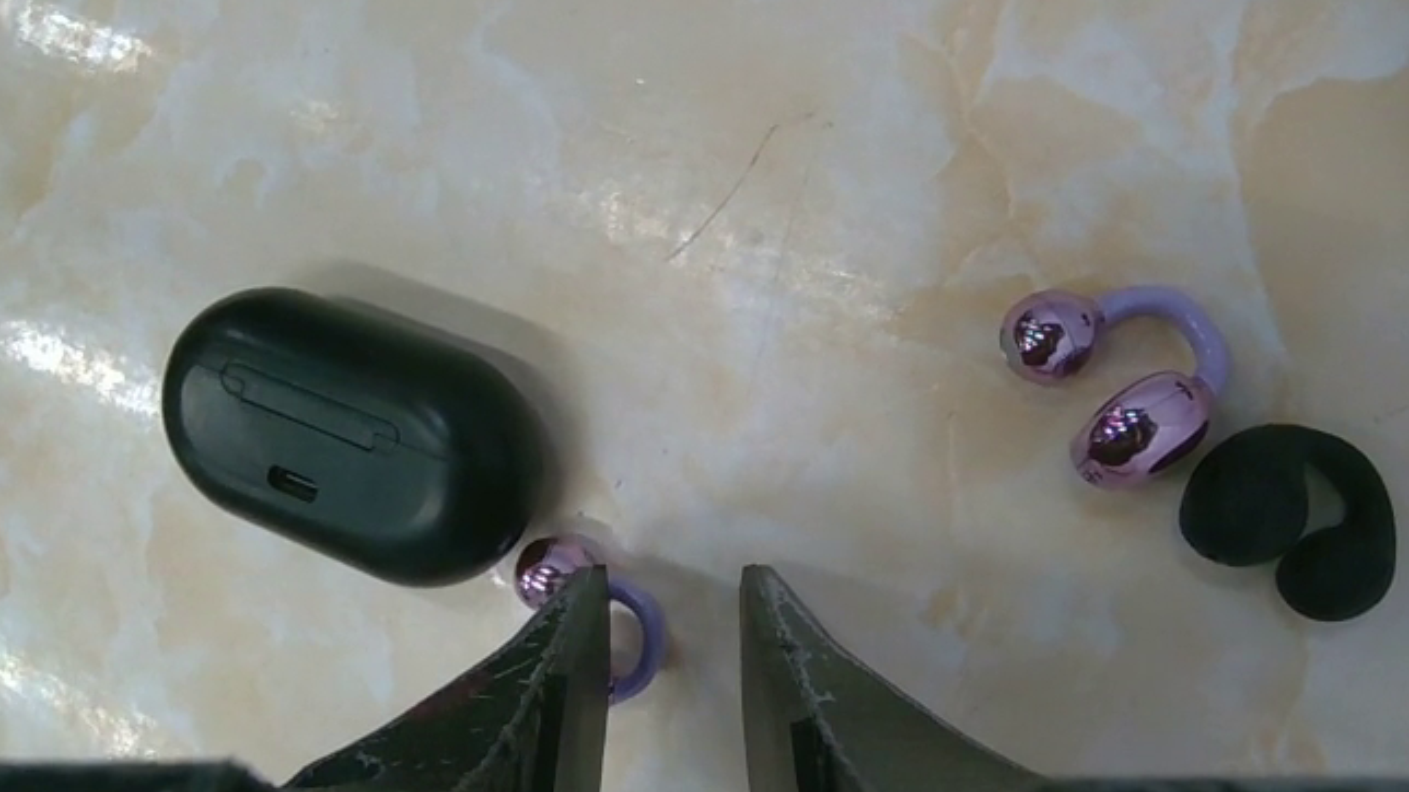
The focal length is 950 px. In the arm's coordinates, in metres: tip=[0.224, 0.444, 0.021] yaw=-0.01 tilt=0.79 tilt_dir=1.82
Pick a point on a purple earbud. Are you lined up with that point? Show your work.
Purple earbud: at (631, 633)
Spot straight below the gripper: (686, 580)
Gap right in the image ≈ -0.009 m
Gap up in the image ≈ -0.009 m
Image right, in the arm's axes = (cos(yaw), sin(yaw)) = (cos(-0.01), sin(-0.01)) = (1.000, -0.010)
Image up, in the arm's axes = (-sin(yaw), cos(yaw)) = (0.010, 1.000)
Move = gap right × image right + gap up × image up = -0.009 × (1.000, -0.010) + (-0.009) × (0.010, 1.000) = (-0.009, -0.009) m
New position = tip + move = (0.224, 0.444) + (-0.009, -0.009) = (0.215, 0.435) m
Length of the move = √((-0.009)² + (-0.009)²) = 0.013 m
Lined up (within 0.02 m)? 0.013 < 0.02, so yes
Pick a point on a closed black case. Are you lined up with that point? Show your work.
Closed black case: at (353, 436)
Spot straight below the gripper: (686, 580)
Gap right in the image ≈ -0.047 m
Gap up in the image ≈ 0.025 m
Image right, in the arm's axes = (cos(yaw), sin(yaw)) = (cos(-0.01), sin(-0.01)) = (1.000, -0.010)
Image up, in the arm's axes = (-sin(yaw), cos(yaw)) = (0.010, 1.000)
Move = gap right × image right + gap up × image up = -0.047 × (1.000, -0.010) + 0.025 × (0.010, 1.000) = (-0.047, 0.025) m
New position = tip + move = (0.224, 0.444) + (-0.047, 0.025) = (0.177, 0.469) m
Length of the move = √((-0.047)² + 0.025²) = 0.053 m
Lined up (within 0.02 m)? 0.053 ≥ 0.02, so no
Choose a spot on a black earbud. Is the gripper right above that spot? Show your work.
Black earbud: at (1289, 515)
Spot straight below the gripper: (686, 580)
Gap right in the image ≈ 0.084 m
Gap up in the image ≈ 0.017 m
Image right, in the arm's axes = (cos(yaw), sin(yaw)) = (cos(-0.01), sin(-0.01)) = (1.000, -0.010)
Image up, in the arm's axes = (-sin(yaw), cos(yaw)) = (0.010, 1.000)
Move = gap right × image right + gap up × image up = 0.084 × (1.000, -0.010) + 0.017 × (0.010, 1.000) = (0.084, 0.016) m
New position = tip + move = (0.224, 0.444) + (0.084, 0.016) = (0.308, 0.460) m
Length of the move = √(0.084² + 0.016²) = 0.086 m
Lined up (within 0.02 m)? 0.086 ≥ 0.02, so no
